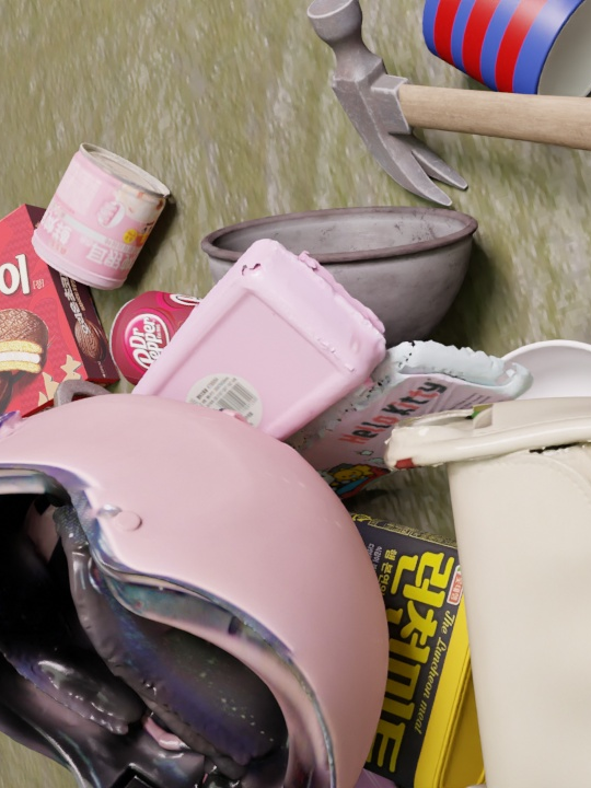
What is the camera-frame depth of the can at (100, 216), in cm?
66.9
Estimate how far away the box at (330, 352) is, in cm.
50.0
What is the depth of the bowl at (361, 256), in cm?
54.0
